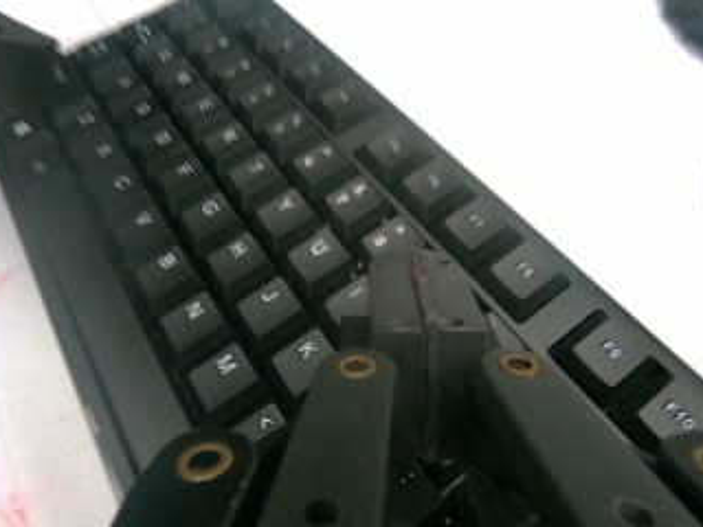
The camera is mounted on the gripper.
What's the camera's distance to the point at (139, 181)?
157mm.
Give me the depth of the point at (653, 91).
184mm.
How far does the point at (653, 91) sit from the point at (697, 367)?
114mm.
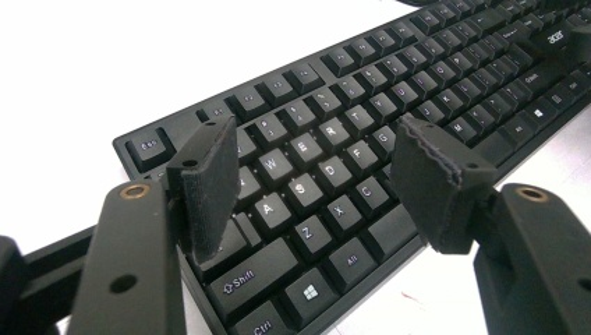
What's the camera's distance to the keyboard at (418, 77)?
191mm.
Give me the depth of the point at (264, 145).
156mm.
How far does the keyboard at (418, 77) sit from the point at (264, 145)?
110mm.
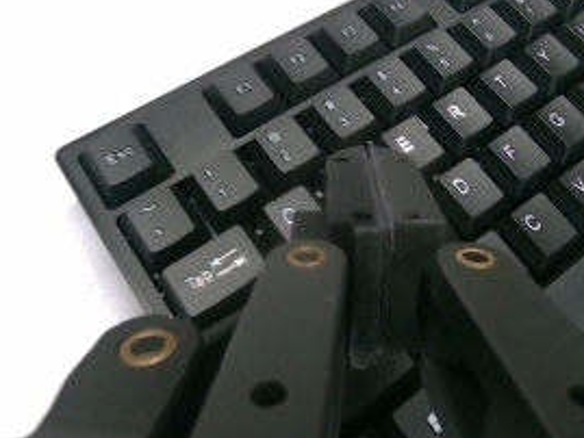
What's the camera's distance to the keyboard at (567, 111)?
130mm.
Give me the depth of the point at (407, 261).
80mm.
How far does the point at (168, 152) sit from the keyboard at (567, 111)?
113mm.
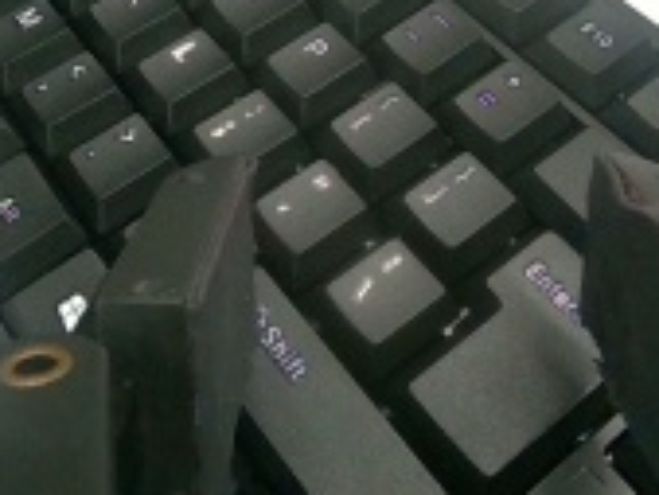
What's the camera's distance to the point at (232, 321)?
86mm.
Give me the depth of the point at (345, 72).
147mm.
How far does the point at (224, 181) sit from the point at (345, 72)?
59mm.
